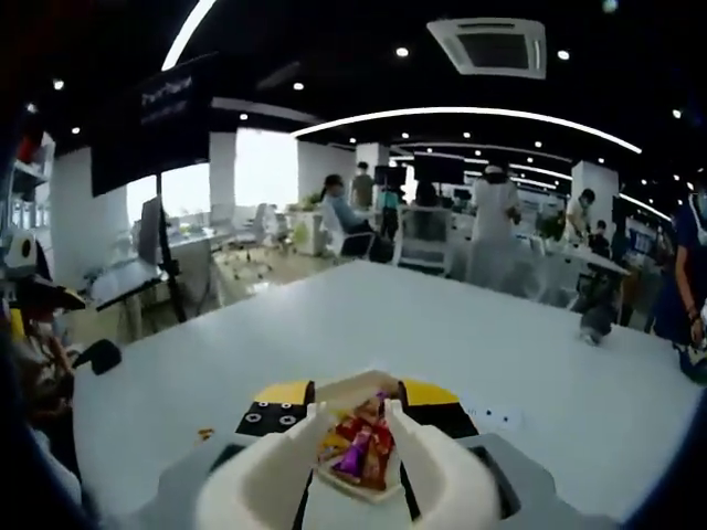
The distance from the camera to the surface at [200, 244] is 171.3cm.
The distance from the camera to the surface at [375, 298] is 70.5cm.
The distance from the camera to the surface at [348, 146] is 600.6cm.
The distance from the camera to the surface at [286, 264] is 350.3cm.
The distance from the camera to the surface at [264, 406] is 7.9cm.
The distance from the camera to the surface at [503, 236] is 177.2cm.
